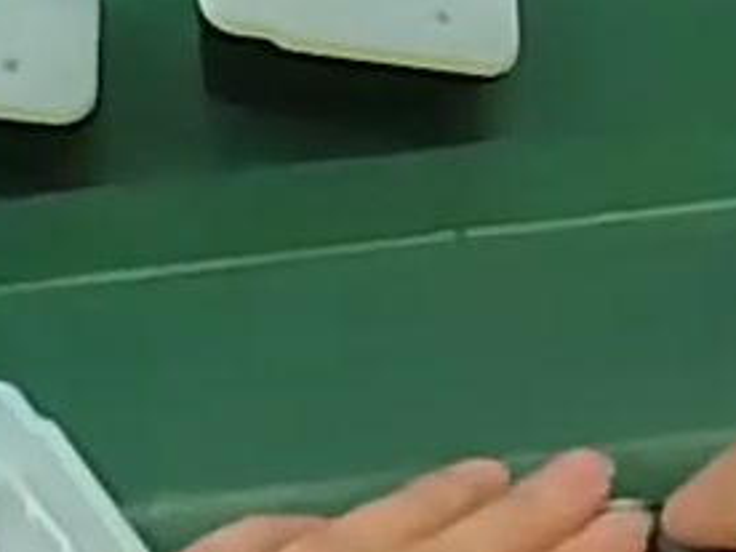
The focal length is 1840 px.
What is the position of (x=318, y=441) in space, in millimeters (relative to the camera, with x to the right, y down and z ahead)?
(-22, 73, 808)

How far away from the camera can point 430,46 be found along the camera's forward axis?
0.383m

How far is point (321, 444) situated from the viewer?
2.649ft

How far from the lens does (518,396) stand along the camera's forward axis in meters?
0.813

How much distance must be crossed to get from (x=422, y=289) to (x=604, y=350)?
8.4 centimetres

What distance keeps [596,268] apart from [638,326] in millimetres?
32

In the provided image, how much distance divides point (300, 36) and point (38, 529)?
0.365 ft

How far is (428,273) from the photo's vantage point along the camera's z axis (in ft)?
2.658

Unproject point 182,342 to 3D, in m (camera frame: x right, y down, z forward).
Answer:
(-0.080, 0.029, 0.791)

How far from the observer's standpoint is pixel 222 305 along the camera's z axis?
791 mm

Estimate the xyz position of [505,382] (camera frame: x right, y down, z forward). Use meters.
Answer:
(0.061, 0.047, 0.813)

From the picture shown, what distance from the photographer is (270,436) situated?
804 mm

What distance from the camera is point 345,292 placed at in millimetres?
805

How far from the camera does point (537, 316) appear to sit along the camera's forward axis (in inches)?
31.85

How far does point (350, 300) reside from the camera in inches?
31.70
